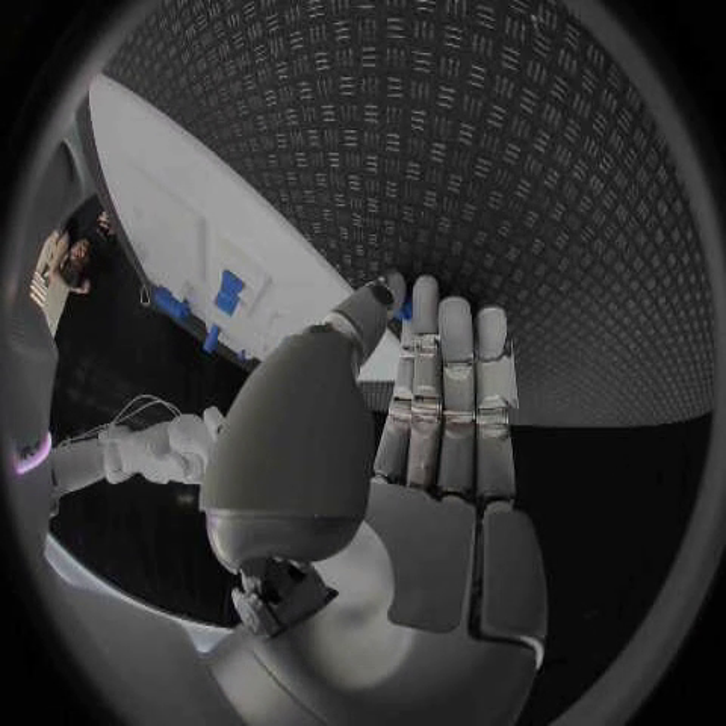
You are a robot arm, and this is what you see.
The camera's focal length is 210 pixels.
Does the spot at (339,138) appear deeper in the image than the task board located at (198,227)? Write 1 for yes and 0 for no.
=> 0
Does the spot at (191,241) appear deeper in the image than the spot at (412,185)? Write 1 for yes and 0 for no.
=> 1
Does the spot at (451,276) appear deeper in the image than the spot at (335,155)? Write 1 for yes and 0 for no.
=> 1
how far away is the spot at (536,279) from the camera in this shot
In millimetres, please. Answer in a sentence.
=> The spot at (536,279) is at a depth of 83 mm.
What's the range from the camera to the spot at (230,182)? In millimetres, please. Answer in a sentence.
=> Judging by eye, the spot at (230,182) is 90 mm from the camera.
